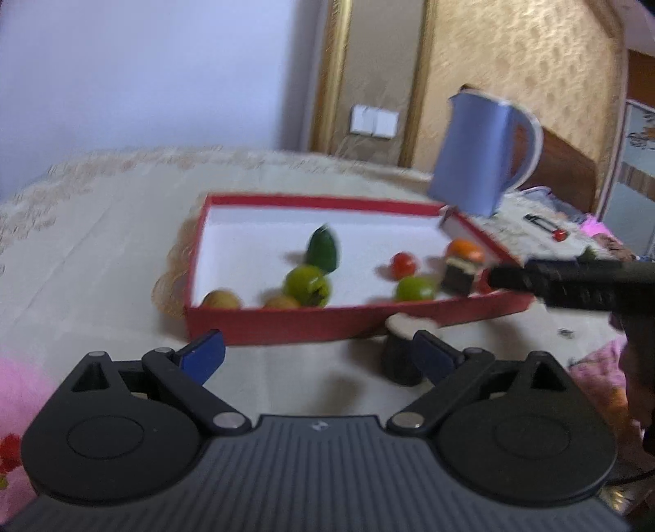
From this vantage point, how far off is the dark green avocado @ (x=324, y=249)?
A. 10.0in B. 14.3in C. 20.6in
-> A.
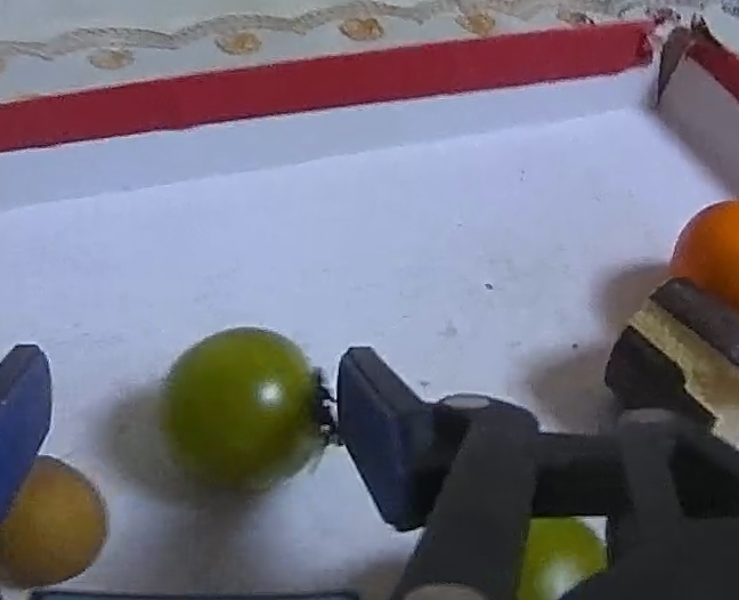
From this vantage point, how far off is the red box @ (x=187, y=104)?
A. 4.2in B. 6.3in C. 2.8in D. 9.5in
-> D.
